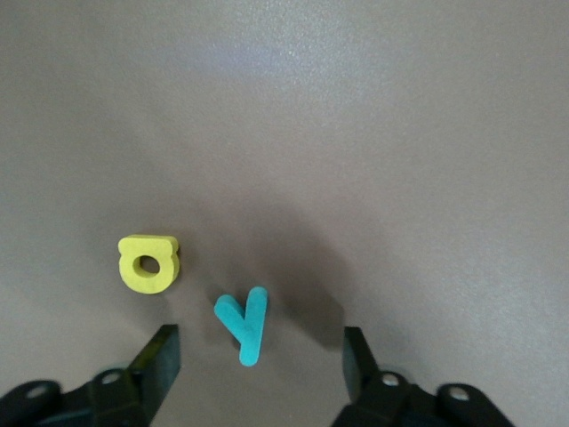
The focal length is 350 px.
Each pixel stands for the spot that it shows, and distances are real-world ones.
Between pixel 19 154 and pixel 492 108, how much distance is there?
205mm

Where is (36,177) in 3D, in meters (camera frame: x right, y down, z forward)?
(-0.112, -0.017, 0.152)

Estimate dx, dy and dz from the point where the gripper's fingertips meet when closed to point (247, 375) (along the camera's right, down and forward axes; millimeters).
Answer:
(-8, 17, 0)

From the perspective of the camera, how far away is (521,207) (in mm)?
148

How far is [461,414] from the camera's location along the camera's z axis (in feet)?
0.306

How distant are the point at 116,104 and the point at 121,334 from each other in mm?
106

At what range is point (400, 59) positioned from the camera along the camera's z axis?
0.140 m

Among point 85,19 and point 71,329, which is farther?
point 71,329

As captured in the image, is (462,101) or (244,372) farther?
(244,372)

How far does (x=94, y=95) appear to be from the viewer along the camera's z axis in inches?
5.75

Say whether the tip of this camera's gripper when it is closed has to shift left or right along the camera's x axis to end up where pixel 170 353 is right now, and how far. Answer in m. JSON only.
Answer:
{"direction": "left", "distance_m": 0.038}

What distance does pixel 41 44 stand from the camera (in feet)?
0.471

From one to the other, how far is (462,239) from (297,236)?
0.073 meters

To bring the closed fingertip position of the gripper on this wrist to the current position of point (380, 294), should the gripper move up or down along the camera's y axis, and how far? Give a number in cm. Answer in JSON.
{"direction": "up", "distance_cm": 2.4}

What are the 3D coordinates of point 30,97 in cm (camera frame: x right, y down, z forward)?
(-11.1, -5.1, 14.7)

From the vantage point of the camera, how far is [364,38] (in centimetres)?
14.0

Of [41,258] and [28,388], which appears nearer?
[28,388]

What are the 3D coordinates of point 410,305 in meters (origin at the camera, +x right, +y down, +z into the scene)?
(0.056, 0.041, 0.156)

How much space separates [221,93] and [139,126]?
0.127 ft

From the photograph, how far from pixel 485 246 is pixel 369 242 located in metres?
0.051

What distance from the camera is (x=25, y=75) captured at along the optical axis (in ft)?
0.478

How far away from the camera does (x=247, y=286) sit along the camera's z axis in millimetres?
157

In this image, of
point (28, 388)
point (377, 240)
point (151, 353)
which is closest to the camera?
point (28, 388)

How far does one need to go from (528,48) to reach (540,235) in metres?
0.078

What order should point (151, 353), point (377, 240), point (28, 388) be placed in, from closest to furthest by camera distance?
point (28, 388) → point (151, 353) → point (377, 240)

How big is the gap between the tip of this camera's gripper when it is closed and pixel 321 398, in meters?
0.040

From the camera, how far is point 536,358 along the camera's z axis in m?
0.157
